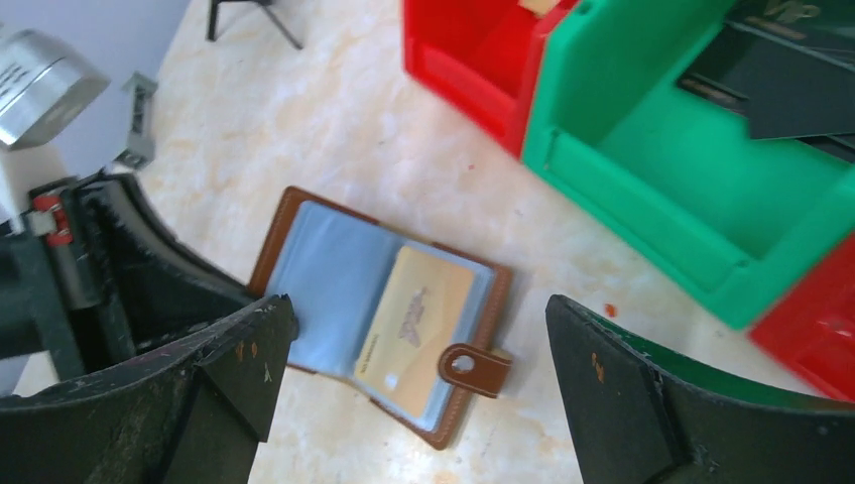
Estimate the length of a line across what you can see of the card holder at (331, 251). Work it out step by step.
Actual size ≈ 14.7 cm
Edge pixels: (253, 275), (507, 371)
Size in the image = √((507 - 253)² + (371 - 275)²) = 272 px
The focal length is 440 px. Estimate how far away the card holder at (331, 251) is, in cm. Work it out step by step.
Depth = focal length · actual size / size in the image = 440 · 14.7 / 272 = 23.8 cm
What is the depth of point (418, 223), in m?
0.287
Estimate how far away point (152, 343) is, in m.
0.211
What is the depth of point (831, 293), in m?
0.128
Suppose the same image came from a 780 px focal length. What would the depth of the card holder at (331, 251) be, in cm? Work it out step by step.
Depth = focal length · actual size / size in the image = 780 · 14.7 / 272 = 42.2 cm
